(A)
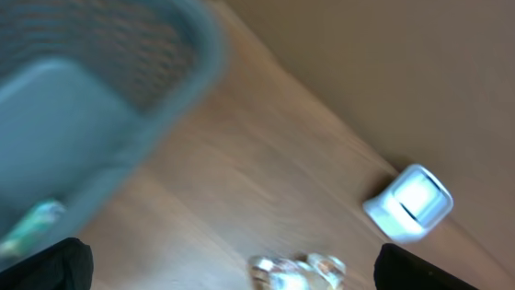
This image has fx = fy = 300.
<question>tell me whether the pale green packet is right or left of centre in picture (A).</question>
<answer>left</answer>
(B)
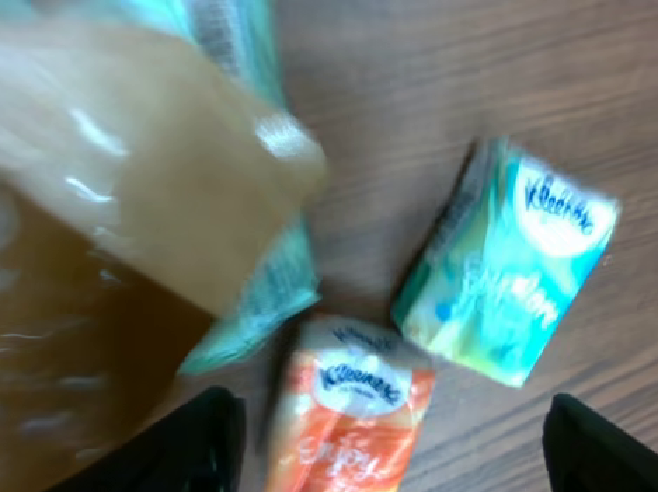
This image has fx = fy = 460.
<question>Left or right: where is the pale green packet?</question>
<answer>right</answer>
